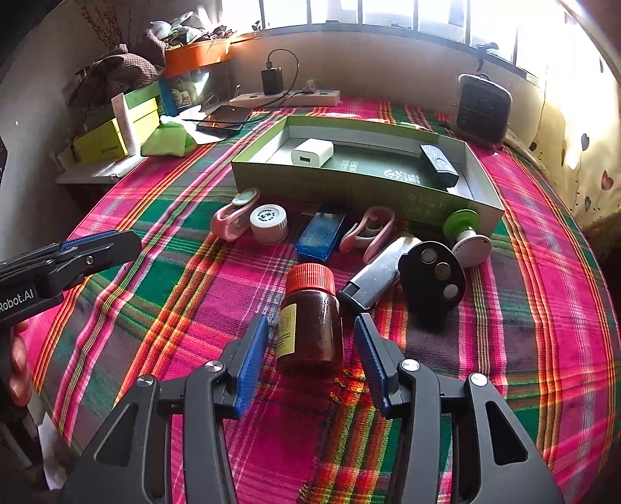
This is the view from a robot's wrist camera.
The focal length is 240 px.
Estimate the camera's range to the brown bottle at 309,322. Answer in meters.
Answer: 0.104 m
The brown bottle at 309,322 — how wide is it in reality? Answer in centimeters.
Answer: 3.0 cm
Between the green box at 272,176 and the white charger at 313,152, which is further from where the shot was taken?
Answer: the white charger
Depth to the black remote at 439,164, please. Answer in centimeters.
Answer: 20.9 cm
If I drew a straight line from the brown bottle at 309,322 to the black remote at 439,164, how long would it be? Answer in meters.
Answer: 0.213 m
